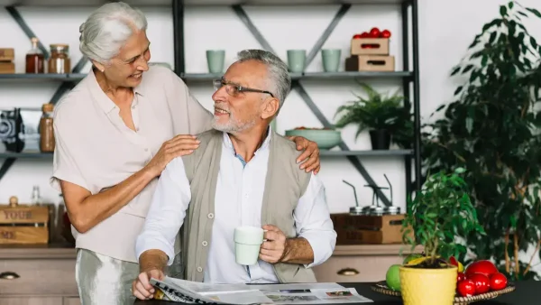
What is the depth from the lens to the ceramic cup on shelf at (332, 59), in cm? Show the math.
Edges: (331, 48), (331, 72)
True size across the line of sight ≈ 12.1 cm
Size in the image = 72 − 48 = 24 px
Focal length ≈ 830 px
Depth = focal length × true size / size in the image = 830 × 12.1 / 24 = 418.5 cm
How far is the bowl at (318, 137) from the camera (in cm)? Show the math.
Edges: (285, 135), (340, 136)
True size across the line of sight ≈ 28.3 cm
Size in the image = √((340 − 285)² + (136 − 135)²) = 55 px
Depth = focal length × true size / size in the image = 830 × 28.3 / 55 = 427.1 cm
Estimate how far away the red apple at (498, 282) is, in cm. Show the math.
Edges: (489, 281), (507, 281)
True size across the line of sight ≈ 4.6 cm
Size in the image = 507 − 489 = 18 px
Depth = focal length × true size / size in the image = 830 × 4.6 / 18 = 212.1 cm
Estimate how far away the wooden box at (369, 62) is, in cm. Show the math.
Edges: (345, 62), (394, 64)
True size across the line of sight ≈ 25.5 cm
Size in the image = √((394 − 345)² + (64 − 62)²) = 49 px
Depth = focal length × true size / size in the image = 830 × 25.5 / 49 = 431.9 cm
